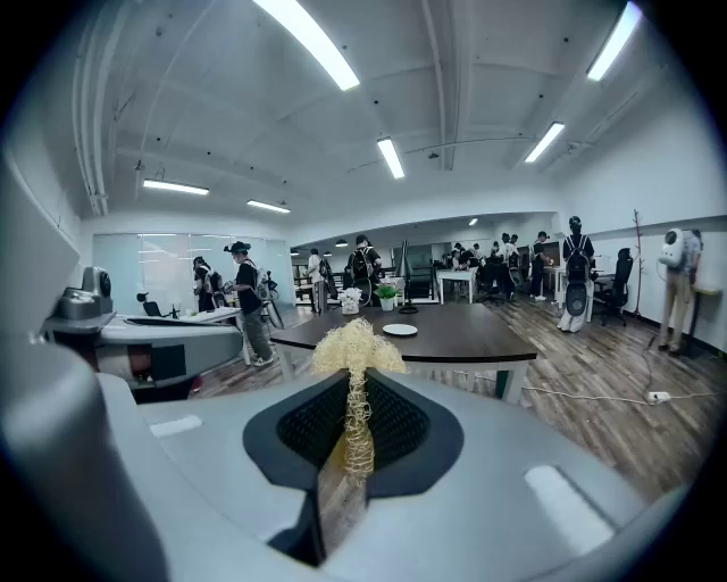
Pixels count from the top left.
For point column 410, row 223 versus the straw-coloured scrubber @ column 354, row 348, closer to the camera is the straw-coloured scrubber @ column 354, row 348.
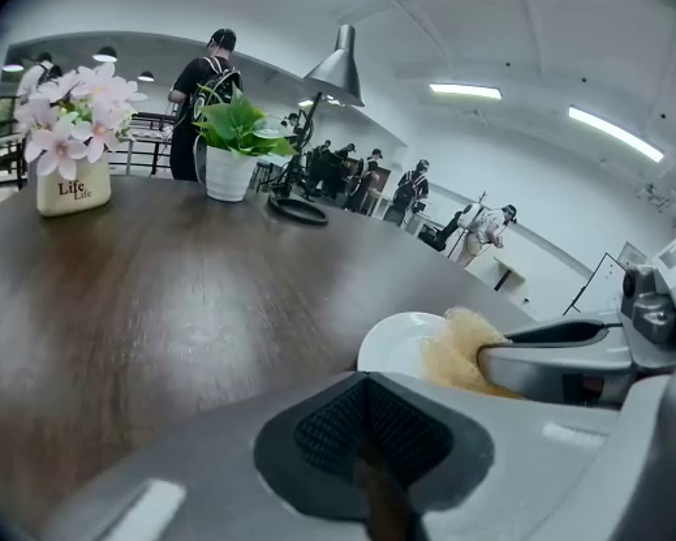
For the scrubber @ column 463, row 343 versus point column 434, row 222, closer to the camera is the scrubber @ column 463, row 343.
